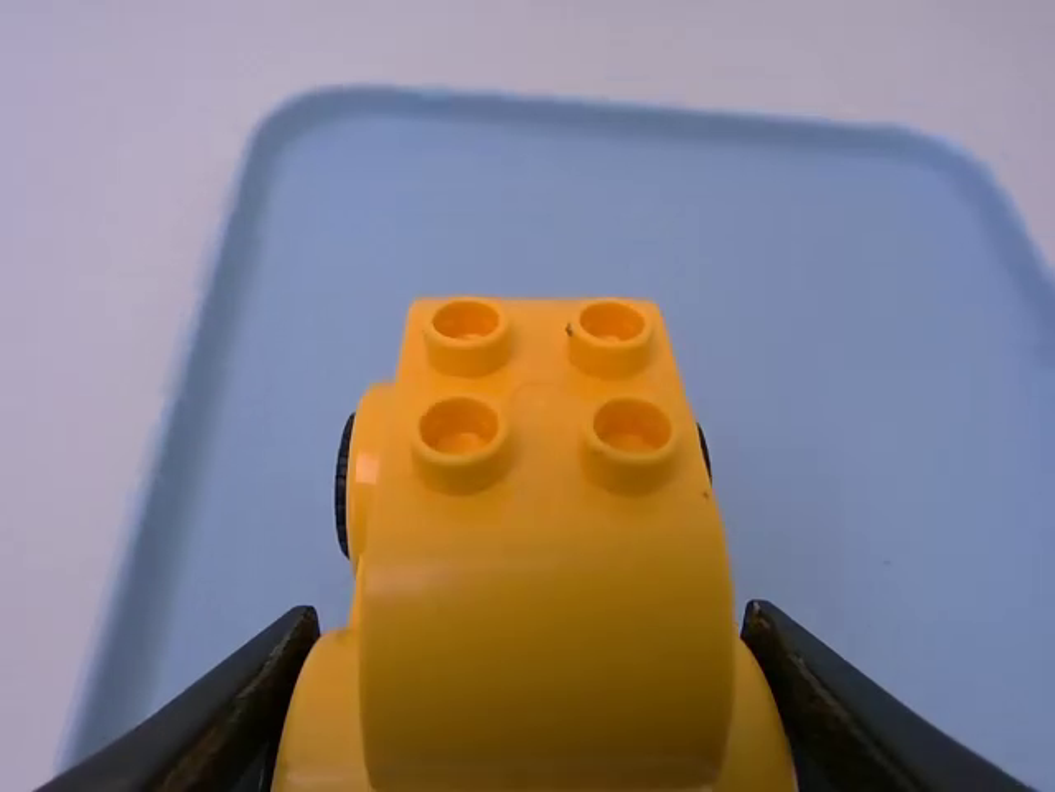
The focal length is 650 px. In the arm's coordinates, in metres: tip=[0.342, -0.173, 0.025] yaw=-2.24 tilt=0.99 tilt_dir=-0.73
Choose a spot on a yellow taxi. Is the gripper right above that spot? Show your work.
Yellow taxi: pixel (544, 578)
Where the gripper would land: (534, 640)
Gap right in the picture ≈ -0.004 m
Gap up in the picture ≈ -0.003 m
Picture right, in the arm's axes = (cos(yaw), sin(yaw)) = (cos(-2.24), sin(-2.24)) = (-0.620, -0.784)
Picture up, in the arm's axes = (-sin(yaw), cos(yaw)) = (0.784, -0.620)
Move = gap right · picture right + gap up · picture up = -0.004 · (-0.620, -0.784) + (-0.003) · (0.784, -0.620) = (0.000, 0.005) m
Goal = tip + move = (0.342, -0.173) + (0.000, 0.005) = (0.342, -0.168) m
Distance to move = √(0.000² + 0.005²) = 0.005 m
Lined up (within 0.02 m)? 0.005 < 0.02, so yes
